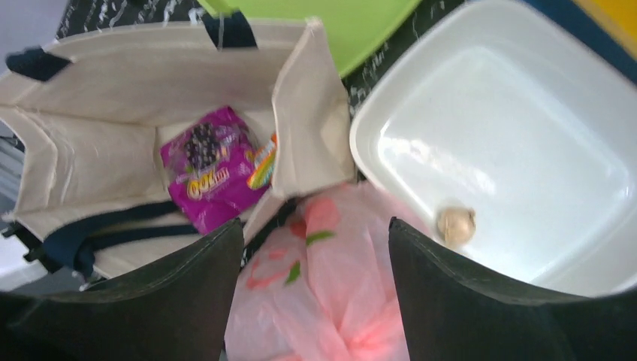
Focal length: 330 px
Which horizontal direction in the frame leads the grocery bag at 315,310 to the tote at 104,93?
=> left
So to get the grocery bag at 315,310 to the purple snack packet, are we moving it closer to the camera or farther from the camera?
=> farther
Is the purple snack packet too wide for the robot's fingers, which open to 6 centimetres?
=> yes
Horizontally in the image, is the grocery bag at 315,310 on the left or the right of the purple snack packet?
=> right
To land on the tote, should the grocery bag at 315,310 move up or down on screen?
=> up
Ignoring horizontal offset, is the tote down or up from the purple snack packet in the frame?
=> up
